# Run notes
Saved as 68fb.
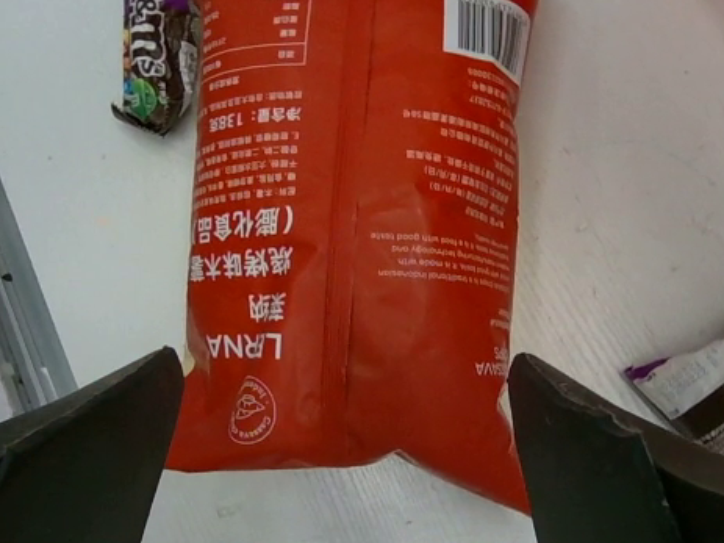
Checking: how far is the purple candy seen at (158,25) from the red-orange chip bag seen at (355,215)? Roughly 195 mm.
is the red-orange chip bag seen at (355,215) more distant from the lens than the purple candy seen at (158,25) No.
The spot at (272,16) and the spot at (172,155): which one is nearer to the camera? The spot at (272,16).
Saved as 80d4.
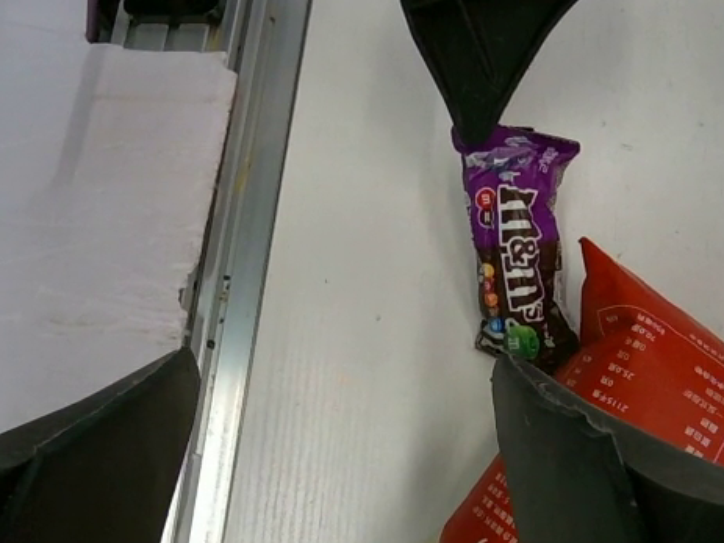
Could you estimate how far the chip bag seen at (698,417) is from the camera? Roughly 230 mm.
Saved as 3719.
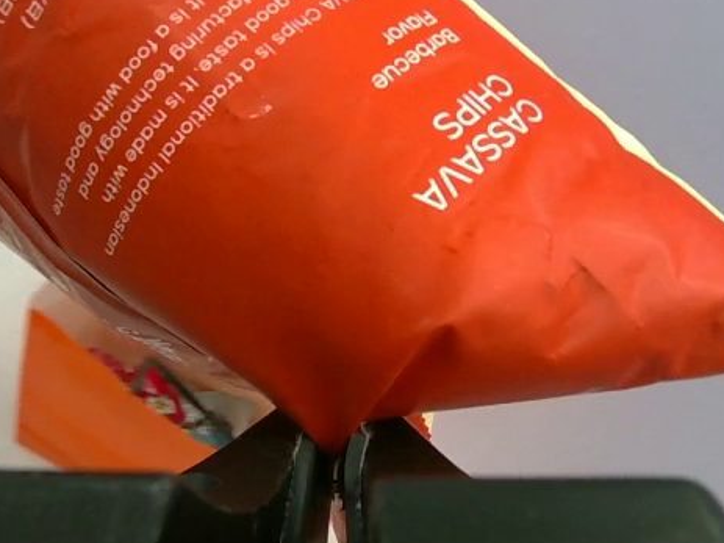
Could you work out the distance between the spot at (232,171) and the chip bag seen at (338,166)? Roughly 16 mm.
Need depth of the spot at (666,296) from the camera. Roughly 87 mm.
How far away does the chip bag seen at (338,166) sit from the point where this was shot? Roughly 89 mm.
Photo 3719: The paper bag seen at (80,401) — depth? Roughly 387 mm.
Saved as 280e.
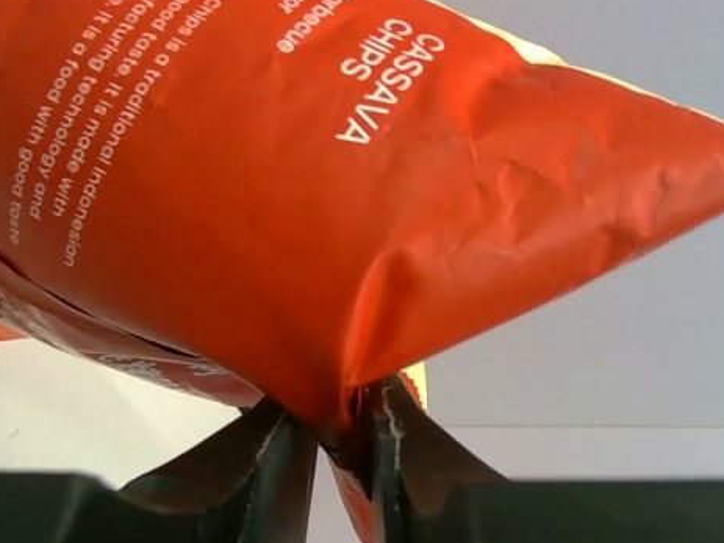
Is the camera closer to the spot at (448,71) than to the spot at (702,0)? Yes.
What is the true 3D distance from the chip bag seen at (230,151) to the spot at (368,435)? Roughly 52 mm.
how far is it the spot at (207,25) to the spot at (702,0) Roughly 349 mm.
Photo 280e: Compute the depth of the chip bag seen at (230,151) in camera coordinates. Roughly 90 mm.
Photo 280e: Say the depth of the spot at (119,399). Roughly 545 mm.
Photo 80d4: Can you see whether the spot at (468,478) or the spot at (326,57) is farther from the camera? The spot at (326,57).
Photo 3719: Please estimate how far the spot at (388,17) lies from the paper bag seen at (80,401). Roughly 364 mm.
